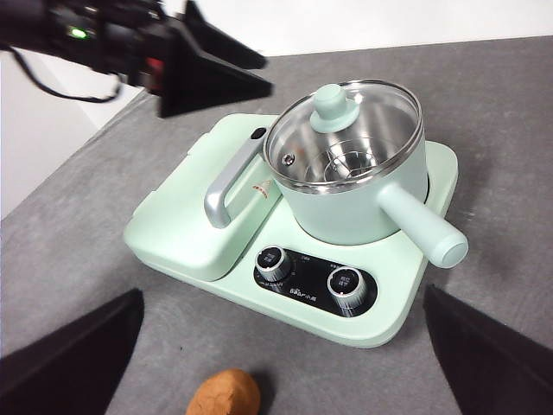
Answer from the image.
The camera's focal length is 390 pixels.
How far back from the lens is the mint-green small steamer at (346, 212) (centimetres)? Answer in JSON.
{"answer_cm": 36.0}
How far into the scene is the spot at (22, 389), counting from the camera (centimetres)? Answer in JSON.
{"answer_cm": 7.3}
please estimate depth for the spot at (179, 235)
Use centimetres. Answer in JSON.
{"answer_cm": 45.3}
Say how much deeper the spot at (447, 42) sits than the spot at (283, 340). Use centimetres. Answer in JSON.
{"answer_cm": 27.1}
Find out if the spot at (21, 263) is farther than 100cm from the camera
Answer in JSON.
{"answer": false}
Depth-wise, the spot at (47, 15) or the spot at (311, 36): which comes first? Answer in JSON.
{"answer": "spot at (47, 15)"}
